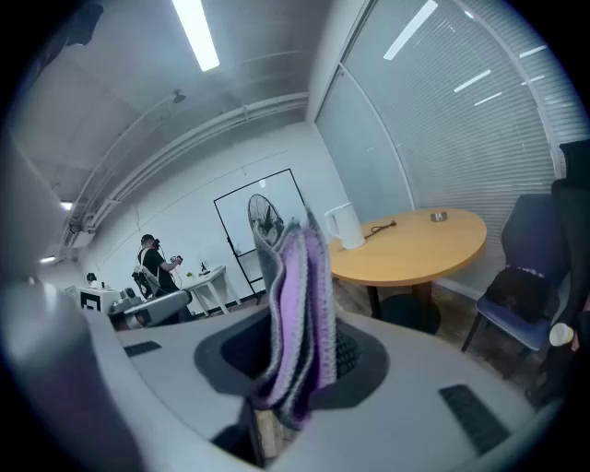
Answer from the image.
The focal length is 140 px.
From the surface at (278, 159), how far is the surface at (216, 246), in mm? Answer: 1807 millimetres.
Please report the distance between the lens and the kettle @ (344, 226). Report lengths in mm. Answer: 778 millimetres.
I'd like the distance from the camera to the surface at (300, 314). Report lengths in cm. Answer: 7.0 centimetres.
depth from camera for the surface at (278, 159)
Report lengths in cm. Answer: 213.4 centimetres.
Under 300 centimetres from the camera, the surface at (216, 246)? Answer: Yes.
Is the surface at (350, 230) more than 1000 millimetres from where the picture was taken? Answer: No.
